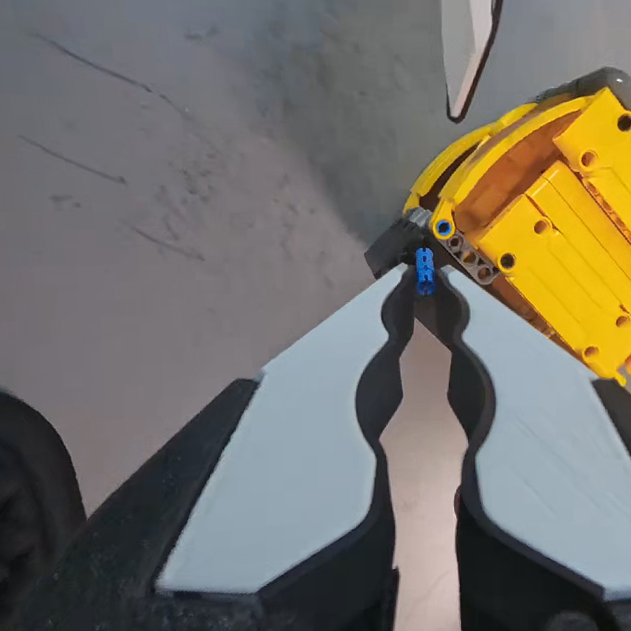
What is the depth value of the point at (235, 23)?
23.5 cm.
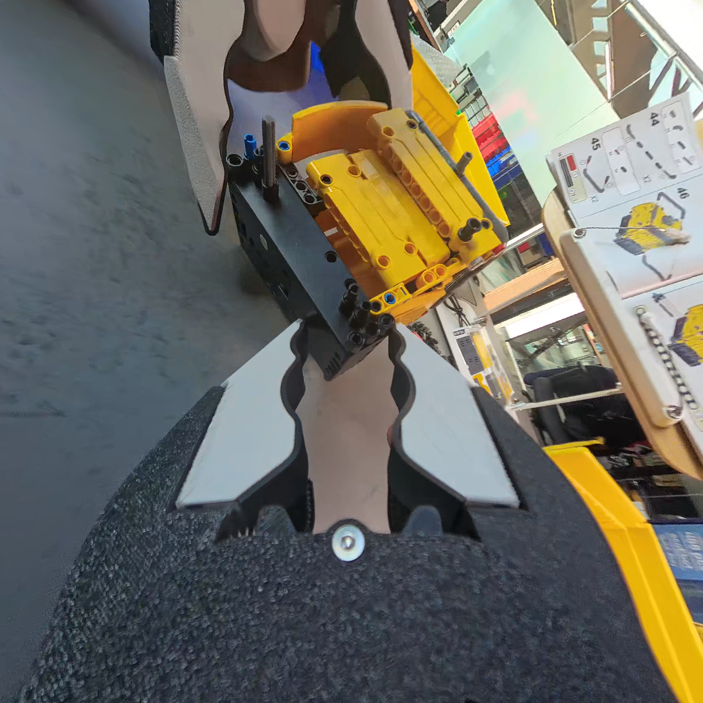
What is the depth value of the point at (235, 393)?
9.0 cm.
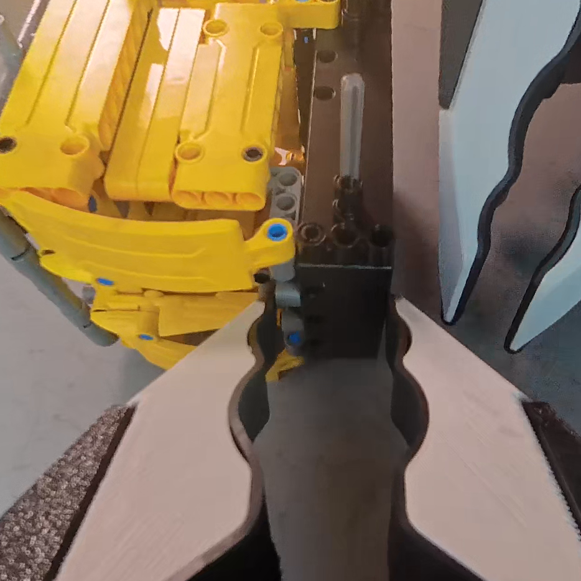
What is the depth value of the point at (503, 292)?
18.8 cm.
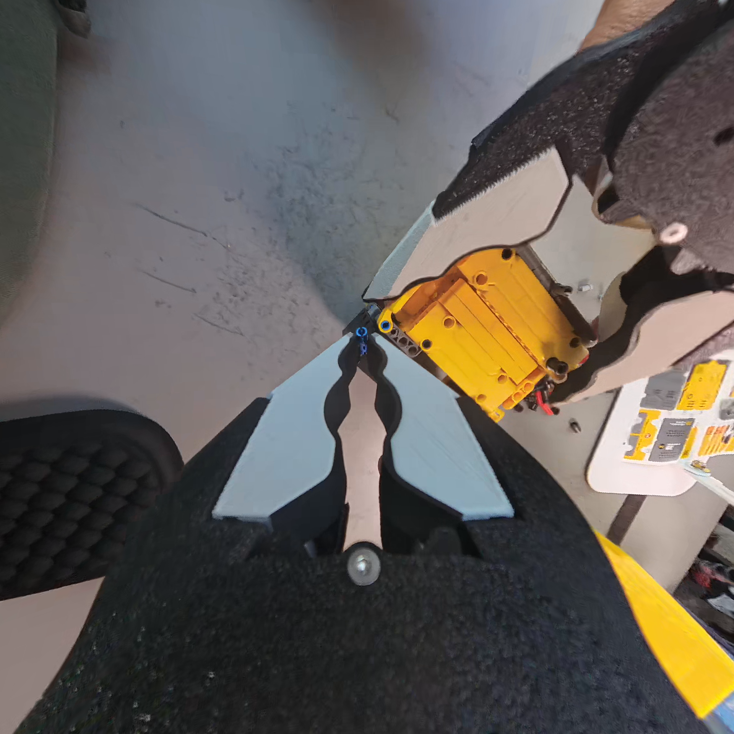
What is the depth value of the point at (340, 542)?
28.6 cm.
